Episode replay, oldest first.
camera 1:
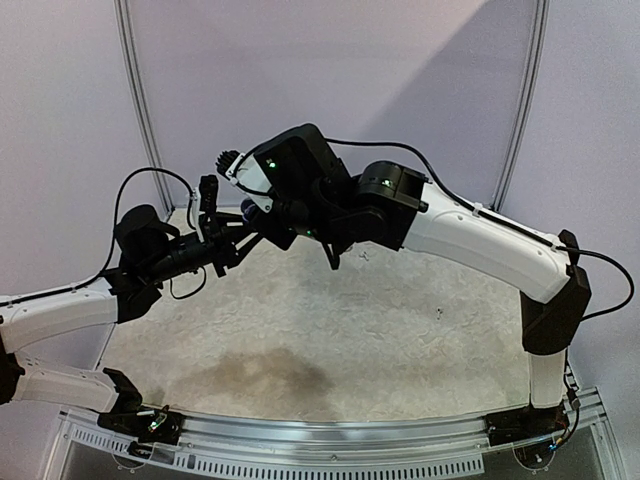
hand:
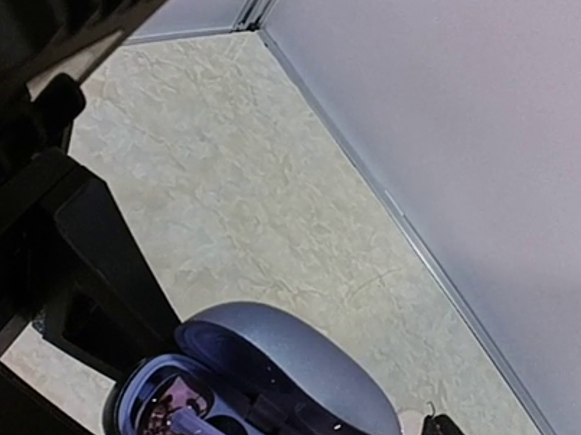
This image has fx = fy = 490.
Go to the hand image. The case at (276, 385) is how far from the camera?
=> 102 millimeters
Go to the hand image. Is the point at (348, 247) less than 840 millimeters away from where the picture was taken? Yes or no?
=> Yes
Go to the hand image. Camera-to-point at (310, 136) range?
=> 680 millimeters
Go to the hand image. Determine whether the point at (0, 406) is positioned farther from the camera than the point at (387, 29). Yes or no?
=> No
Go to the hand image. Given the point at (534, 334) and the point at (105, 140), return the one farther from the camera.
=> The point at (534, 334)
